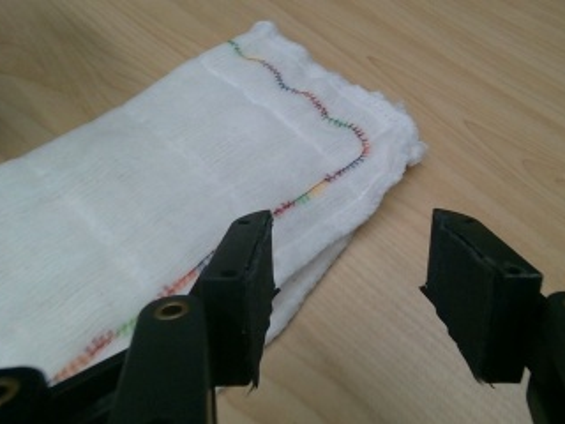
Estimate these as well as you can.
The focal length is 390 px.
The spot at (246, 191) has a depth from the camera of 17.5 centimeters.
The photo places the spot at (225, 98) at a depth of 20.3 centimeters.
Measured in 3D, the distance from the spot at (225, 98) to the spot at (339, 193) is 8.0 centimeters.
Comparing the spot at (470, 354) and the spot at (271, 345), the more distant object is the spot at (271, 345).
